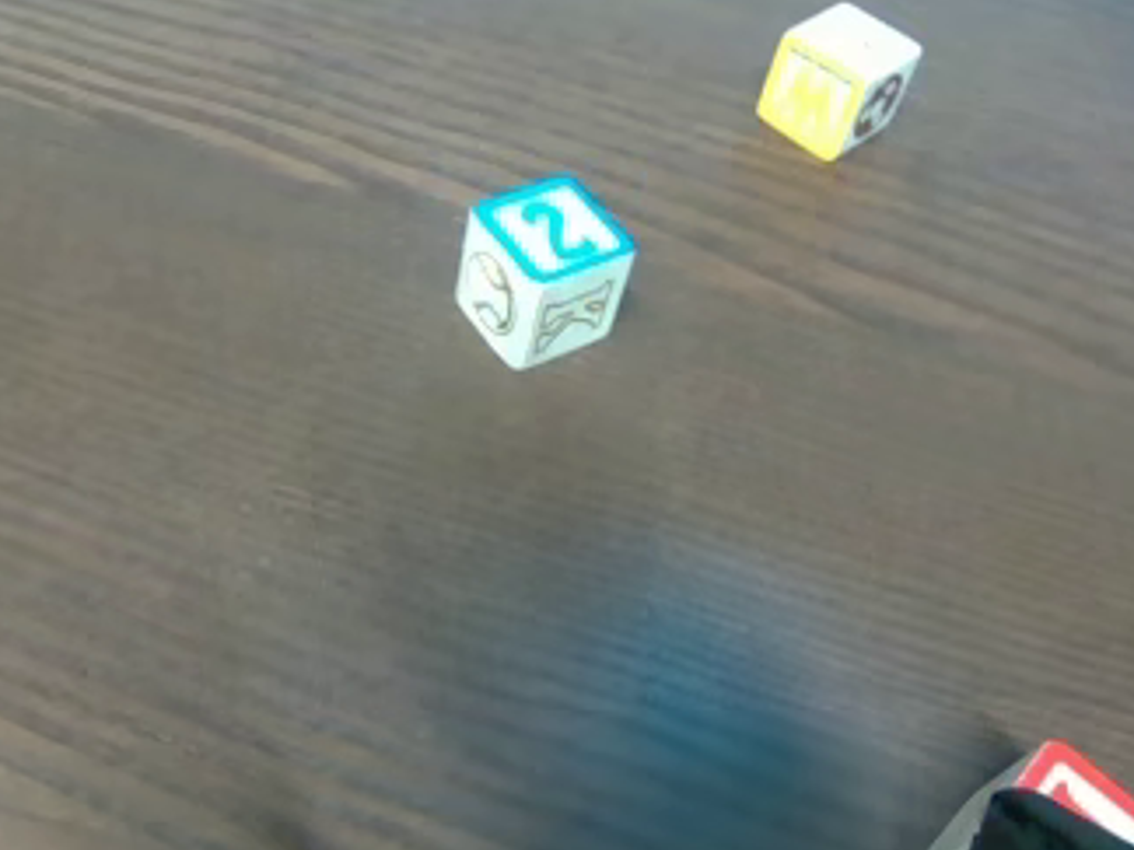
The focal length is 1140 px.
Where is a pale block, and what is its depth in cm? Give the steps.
Position in the image: (544, 239)
Edge pixels: (461, 298), (630, 242)
Size in the image = sqrt((630 - 461)^2 + (298 - 242)^2) = 178 px
Physical size ≈ 4.3 cm
Distance from the camera = focal length * physical size / size in the image = 1140 * 4.3 / 178 = 27.5 cm
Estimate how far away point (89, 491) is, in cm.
24.5
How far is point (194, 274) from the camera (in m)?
0.29
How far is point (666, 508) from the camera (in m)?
0.26
